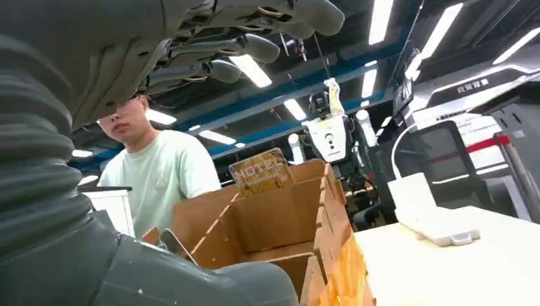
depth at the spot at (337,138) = 2.02 m.
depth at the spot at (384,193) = 1.31 m.
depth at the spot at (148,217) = 1.00 m.
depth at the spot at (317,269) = 0.14 m.
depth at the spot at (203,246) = 0.21 m.
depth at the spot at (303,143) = 2.21 m.
